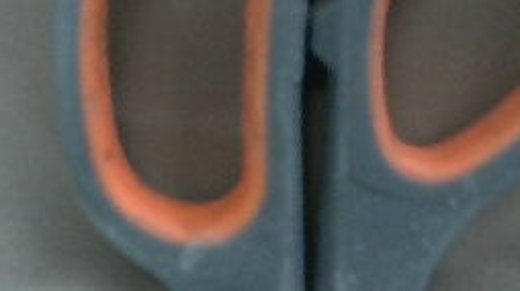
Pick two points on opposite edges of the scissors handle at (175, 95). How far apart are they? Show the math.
Real span ≈ 3.4 cm
Endpoints: (57, 89), (300, 103)
Apparent span = √((300 − 57)² + (103 − 89)²) = 243 px
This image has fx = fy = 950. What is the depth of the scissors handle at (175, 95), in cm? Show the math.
Depth = focal length × real span ÷ apparent span = 950 × 3.4 ÷ 243 = 13.3 cm
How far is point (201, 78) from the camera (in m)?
0.140
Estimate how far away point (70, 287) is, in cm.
14.6
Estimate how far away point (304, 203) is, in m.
0.135
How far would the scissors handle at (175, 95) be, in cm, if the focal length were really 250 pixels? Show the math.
Depth = focal length × real span ÷ apparent span = 250 × 3.4 ÷ 243 = 3.5 cm
